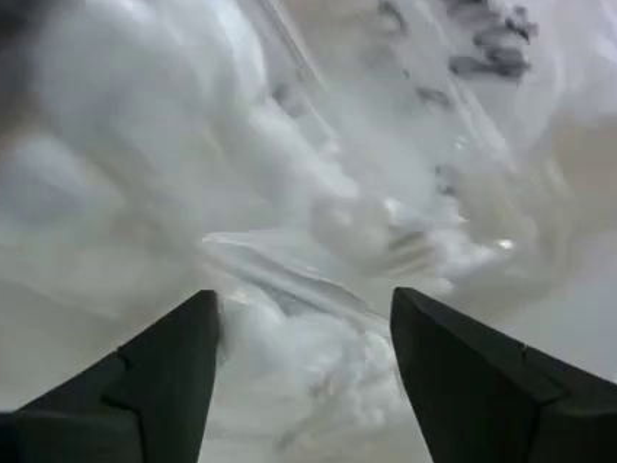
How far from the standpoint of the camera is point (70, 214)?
0.143 meters

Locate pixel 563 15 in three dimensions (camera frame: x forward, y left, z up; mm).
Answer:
(112, -58, 49)

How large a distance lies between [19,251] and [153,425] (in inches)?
4.26

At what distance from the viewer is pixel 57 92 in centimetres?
9.6

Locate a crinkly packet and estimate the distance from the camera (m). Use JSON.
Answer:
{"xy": [307, 272], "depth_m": 0.130}

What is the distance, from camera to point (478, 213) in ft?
0.446

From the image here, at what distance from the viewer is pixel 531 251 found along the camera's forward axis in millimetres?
141

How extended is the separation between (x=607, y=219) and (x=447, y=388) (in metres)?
0.081

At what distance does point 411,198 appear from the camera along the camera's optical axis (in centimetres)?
13.2

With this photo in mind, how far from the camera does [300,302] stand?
13.2cm

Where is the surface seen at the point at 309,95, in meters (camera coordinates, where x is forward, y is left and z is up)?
(0.121, 0.000, 0.034)

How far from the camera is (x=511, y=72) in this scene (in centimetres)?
11.9

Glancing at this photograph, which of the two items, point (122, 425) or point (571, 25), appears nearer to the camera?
point (122, 425)

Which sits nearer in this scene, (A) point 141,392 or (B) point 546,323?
(A) point 141,392

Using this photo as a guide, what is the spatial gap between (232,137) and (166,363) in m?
0.063

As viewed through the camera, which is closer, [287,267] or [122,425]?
[122,425]

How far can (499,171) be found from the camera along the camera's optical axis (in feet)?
0.430

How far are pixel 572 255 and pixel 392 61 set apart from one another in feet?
0.237
